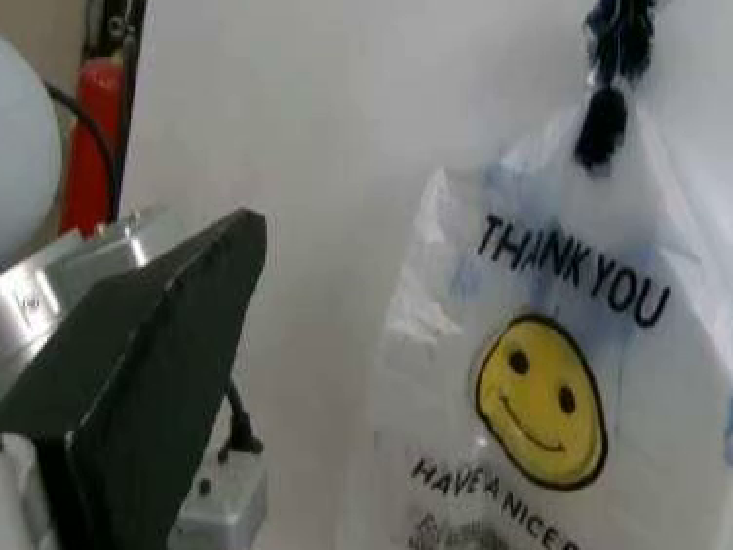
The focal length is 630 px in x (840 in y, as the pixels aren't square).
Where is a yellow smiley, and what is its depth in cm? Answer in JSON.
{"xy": [539, 402], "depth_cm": 45.7}
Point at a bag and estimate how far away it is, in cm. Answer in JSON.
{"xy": [570, 359], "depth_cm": 44.3}
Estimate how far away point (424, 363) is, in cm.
49.0
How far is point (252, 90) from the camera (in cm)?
75.2
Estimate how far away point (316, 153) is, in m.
0.668
